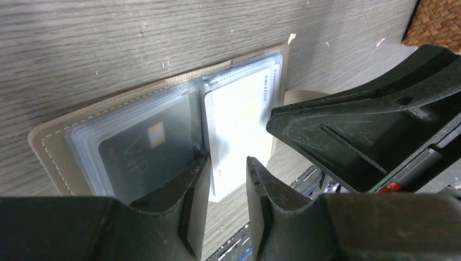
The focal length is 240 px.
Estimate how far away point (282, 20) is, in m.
0.159
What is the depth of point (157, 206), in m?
0.071
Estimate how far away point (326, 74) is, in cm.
24.5
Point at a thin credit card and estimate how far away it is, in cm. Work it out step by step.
Position in the image: (148, 151)
Edge pixels: (109, 176), (190, 131)
Size in the image = sqrt((190 - 109)**2 + (176 - 131)**2) = 93 px
Actual size ~ 4.9 cm
Depth = focal length * actual size / size in the image = 240 * 4.9 / 93 = 12.6 cm
